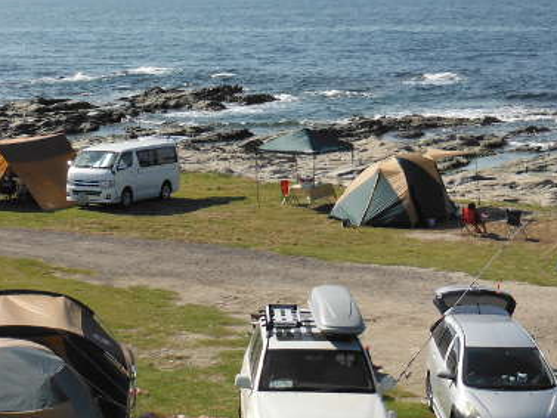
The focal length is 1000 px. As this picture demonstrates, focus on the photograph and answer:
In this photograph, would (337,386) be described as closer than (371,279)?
Yes

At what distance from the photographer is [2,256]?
82.0 feet

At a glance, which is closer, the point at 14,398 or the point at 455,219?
the point at 14,398

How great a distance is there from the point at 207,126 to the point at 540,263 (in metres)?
35.6

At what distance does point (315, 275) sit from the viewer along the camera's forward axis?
2350 centimetres

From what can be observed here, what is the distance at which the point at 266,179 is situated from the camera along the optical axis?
40951mm

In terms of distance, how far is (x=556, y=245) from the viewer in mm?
26801

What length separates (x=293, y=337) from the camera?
1305cm

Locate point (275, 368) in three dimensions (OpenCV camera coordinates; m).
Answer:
(-0.04, 2.02, 12.65)

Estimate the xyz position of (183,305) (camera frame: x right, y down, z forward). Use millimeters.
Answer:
(-1986, 2017, 20971)

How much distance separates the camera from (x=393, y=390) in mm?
15877

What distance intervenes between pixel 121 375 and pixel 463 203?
2124 centimetres

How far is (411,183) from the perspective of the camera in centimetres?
2959

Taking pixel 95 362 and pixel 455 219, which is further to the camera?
pixel 455 219

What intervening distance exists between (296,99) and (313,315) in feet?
201

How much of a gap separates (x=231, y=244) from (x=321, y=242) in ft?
8.10

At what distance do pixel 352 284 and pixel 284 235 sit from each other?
5796 millimetres

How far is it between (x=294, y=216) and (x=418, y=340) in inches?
506

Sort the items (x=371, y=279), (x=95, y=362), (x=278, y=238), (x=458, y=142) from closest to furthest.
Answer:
(x=95, y=362) < (x=371, y=279) < (x=278, y=238) < (x=458, y=142)

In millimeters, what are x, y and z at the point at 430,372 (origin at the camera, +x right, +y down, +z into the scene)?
(2300, 2481, 15181)

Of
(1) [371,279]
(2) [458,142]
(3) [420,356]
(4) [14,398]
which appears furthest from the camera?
(2) [458,142]

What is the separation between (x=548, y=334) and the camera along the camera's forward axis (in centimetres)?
1915

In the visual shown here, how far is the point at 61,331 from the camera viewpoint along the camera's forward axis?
13207mm
